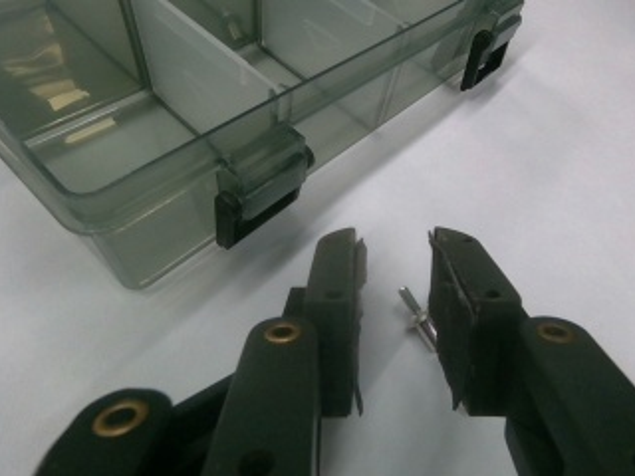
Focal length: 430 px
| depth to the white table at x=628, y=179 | 0.161 m |
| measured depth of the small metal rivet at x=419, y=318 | 0.117 m |
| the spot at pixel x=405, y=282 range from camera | 0.125 m |
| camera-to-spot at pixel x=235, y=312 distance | 0.114 m |
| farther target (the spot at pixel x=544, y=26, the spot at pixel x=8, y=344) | the spot at pixel x=544, y=26 |
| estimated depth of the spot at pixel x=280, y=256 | 0.125 m |
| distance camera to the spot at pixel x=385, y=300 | 0.121 m |
